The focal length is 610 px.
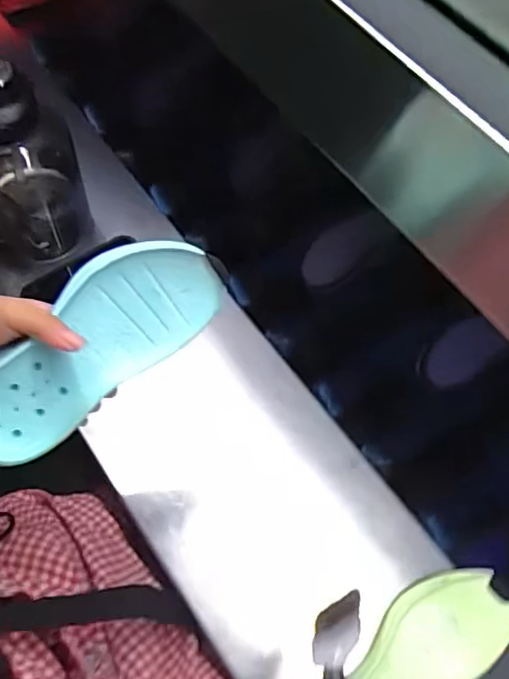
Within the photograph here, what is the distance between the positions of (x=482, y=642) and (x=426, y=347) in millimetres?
348

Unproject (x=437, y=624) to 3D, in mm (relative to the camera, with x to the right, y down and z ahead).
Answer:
(169, 264, 555)

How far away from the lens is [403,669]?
1.772ft

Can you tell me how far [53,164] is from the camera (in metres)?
0.76

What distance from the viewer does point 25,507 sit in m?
0.67

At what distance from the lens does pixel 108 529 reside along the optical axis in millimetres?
668

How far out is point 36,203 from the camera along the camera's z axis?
78.8 centimetres

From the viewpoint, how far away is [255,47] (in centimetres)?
63.3

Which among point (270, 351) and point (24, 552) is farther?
point (270, 351)

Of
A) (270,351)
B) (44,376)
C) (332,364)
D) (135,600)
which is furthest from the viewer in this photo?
(332,364)

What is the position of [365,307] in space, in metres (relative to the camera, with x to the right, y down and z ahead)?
(0.144, -0.041, 0.815)

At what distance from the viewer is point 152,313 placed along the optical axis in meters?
0.45

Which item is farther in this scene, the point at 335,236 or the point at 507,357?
the point at 335,236

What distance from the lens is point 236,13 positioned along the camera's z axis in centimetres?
58.5

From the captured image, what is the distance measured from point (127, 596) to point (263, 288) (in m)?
0.48

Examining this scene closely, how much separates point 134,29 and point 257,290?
1.572ft

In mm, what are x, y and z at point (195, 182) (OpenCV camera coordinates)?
(-89, -232, 931)

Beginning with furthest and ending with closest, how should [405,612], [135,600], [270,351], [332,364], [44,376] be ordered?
[332,364] → [270,351] → [405,612] → [135,600] → [44,376]

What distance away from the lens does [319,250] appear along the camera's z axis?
83.9 centimetres

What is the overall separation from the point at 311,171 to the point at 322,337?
226 mm

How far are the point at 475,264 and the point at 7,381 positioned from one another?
47.0cm

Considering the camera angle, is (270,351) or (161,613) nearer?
(161,613)

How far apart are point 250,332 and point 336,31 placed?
1.011ft
